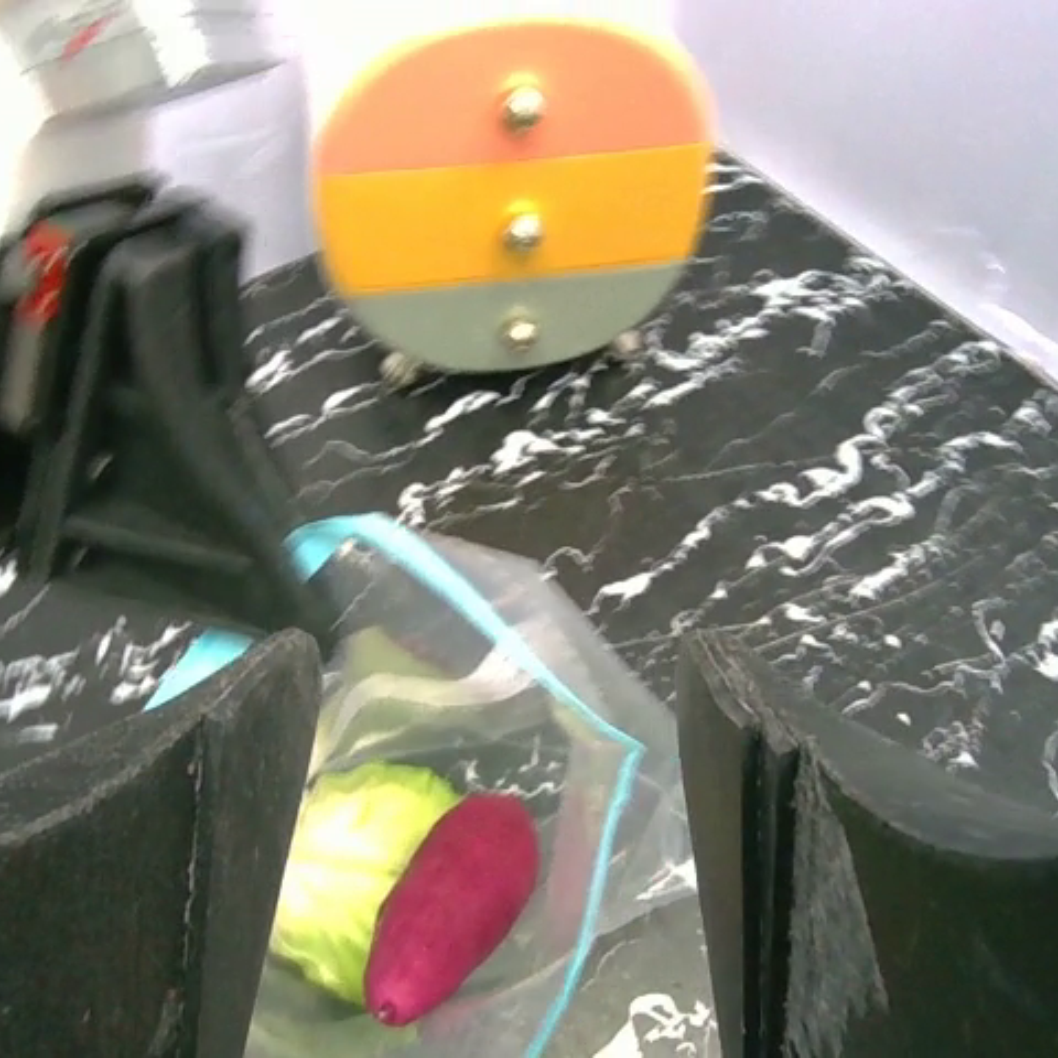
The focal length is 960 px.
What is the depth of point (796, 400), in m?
0.663
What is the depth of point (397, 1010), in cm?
29.9
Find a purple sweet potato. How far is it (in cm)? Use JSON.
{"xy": [459, 898], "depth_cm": 34.0}
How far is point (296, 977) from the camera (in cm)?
40.5
